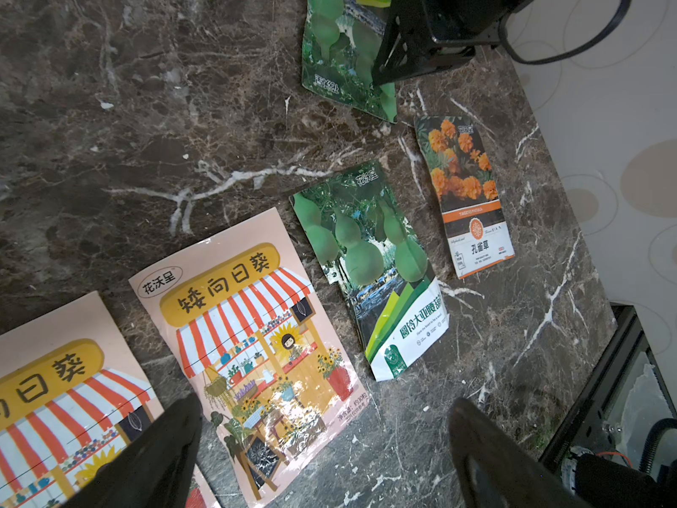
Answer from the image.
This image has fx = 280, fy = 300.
Question: Please report the distance between the lens and point (196,130). Answer in meters. Return JSON.
Answer: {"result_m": 0.212}

Question: Which one's nearer, point (278,400) or point (37,380)? Return JSON.
Answer: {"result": "point (37,380)"}

Question: What is the true 3D distance from point (652,272) to point (449,272), in meters? Return JSON.
Answer: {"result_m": 0.415}

Question: In this picture, how far from the camera is point (423,60), in meters? Return JSON.
Answer: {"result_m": 0.237}

Question: What distance is point (652,272) from the camera at, in meters? Return JSON.
Answer: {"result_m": 0.487}

